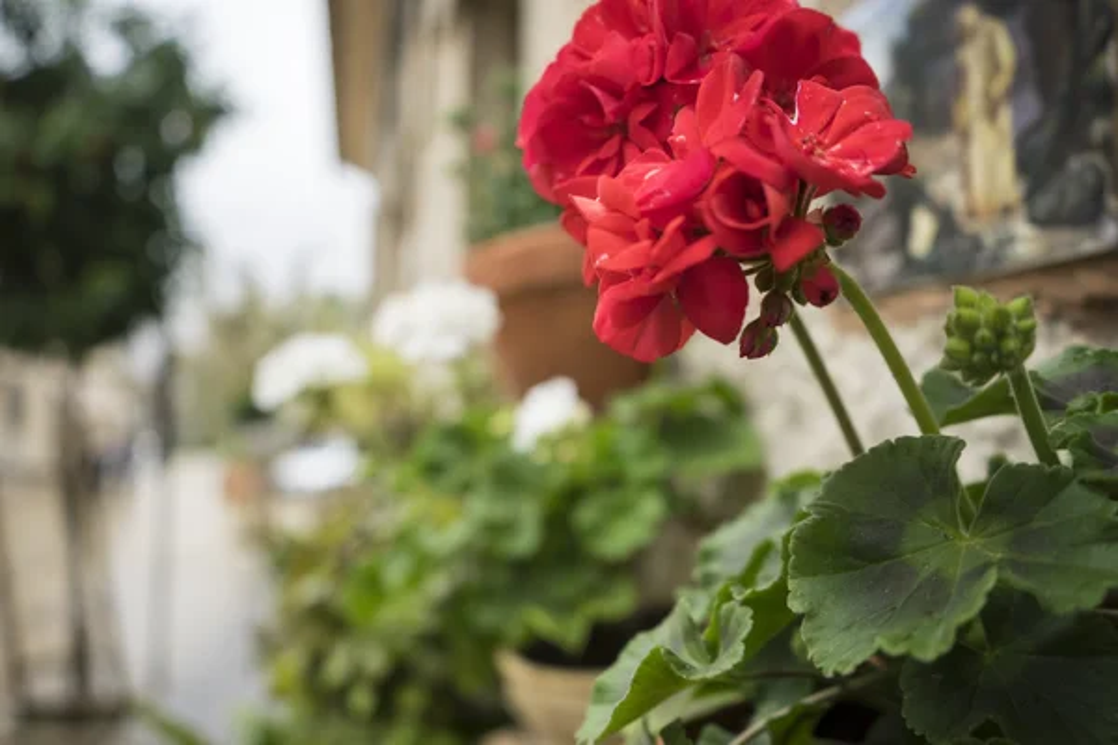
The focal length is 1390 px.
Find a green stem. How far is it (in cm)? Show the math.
Location: (887, 351)
Opposite edges: (837, 265), (936, 433)
Span in pixels = √((936 − 837)² + (433 − 265)²) = 195 px
True span ≈ 5.1 cm
Depth = focal length × true span / span in pixels = 1390 × 5.1 / 195 = 36.4 cm
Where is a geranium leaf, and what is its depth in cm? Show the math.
Location: (753, 529)
Opposite edges: (695, 582), (817, 474)
Span in pixels = √((817 − 695)² + (582 − 474)²) = 163 px
True span ≈ 5.3 cm
Depth = focal length × true span / span in pixels = 1390 × 5.3 / 163 = 45.2 cm
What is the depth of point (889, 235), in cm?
55.3
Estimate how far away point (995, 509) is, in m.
0.349
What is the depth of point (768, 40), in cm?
35.8
